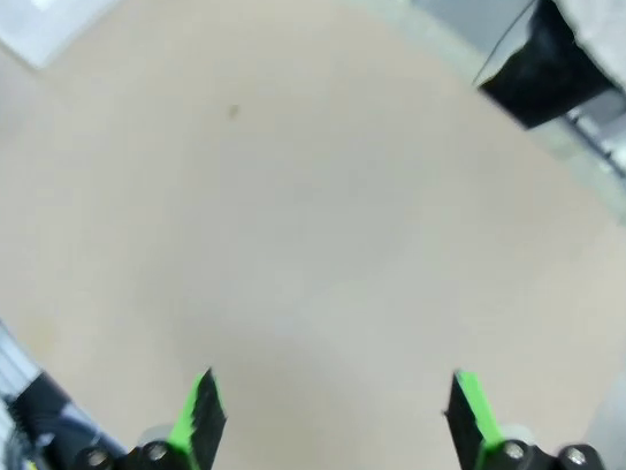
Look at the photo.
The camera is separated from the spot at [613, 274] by 470 mm.
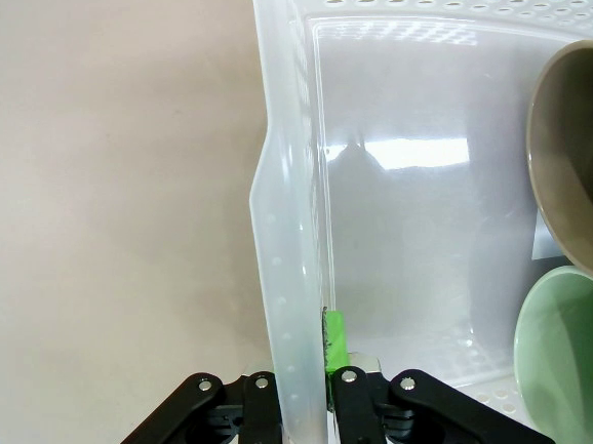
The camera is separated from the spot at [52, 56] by 138 mm.
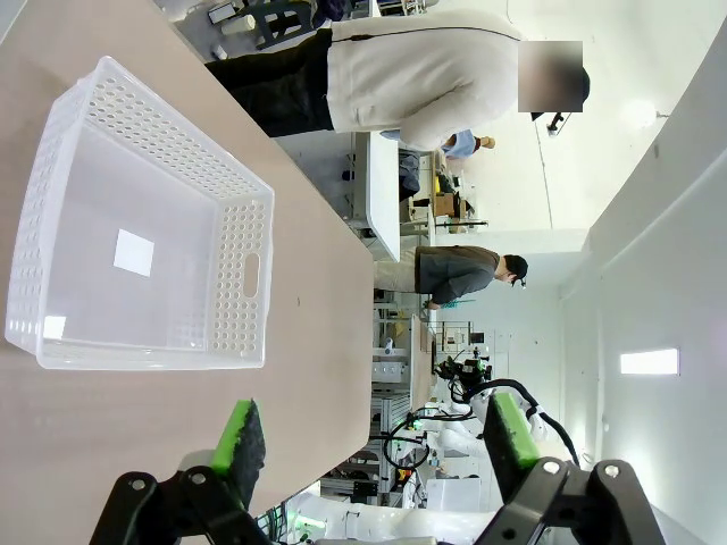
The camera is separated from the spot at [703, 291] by 2187 mm.
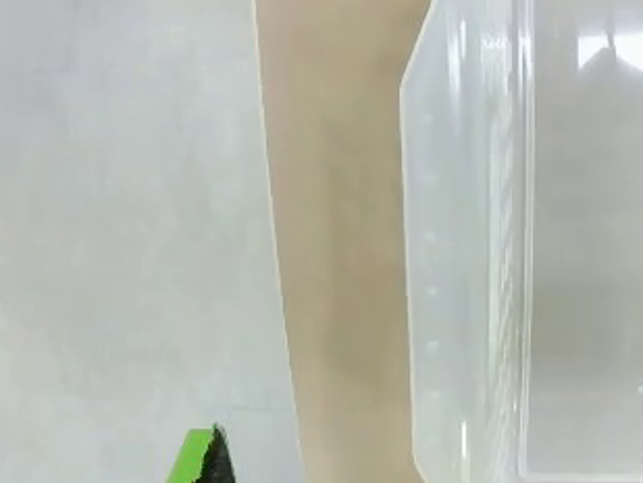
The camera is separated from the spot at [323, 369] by 218 mm.
